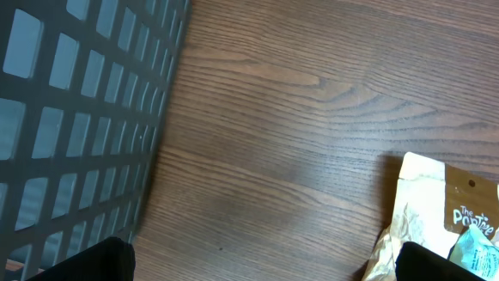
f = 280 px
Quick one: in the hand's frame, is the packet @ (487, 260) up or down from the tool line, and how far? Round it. 11 cm down
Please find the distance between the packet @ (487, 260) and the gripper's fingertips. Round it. roughly 25 cm
